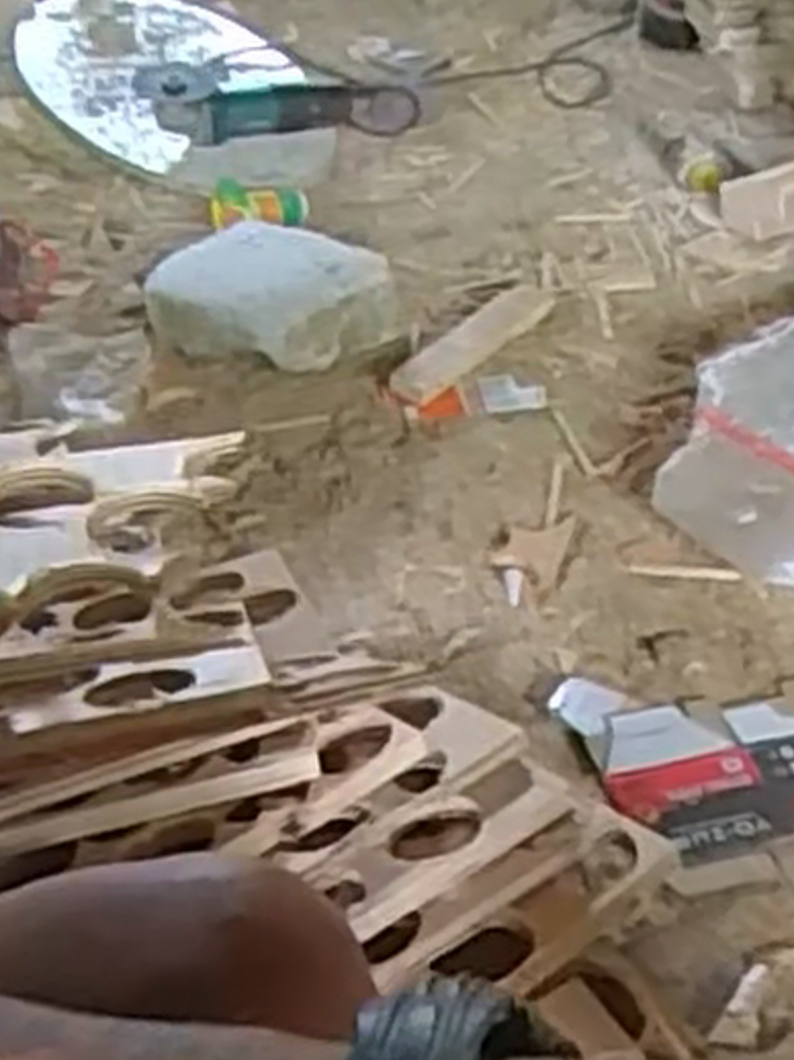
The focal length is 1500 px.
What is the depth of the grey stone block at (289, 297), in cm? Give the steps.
Endpoints: (144, 285), (404, 328)
Real size ~ 26.6 cm
Size in the image = sqrt((404 - 144)**2 + (328 - 285)**2) = 264 px
Distance = focal length * real size / size in the image = 1500 * 26.6 / 264 = 151.1 cm
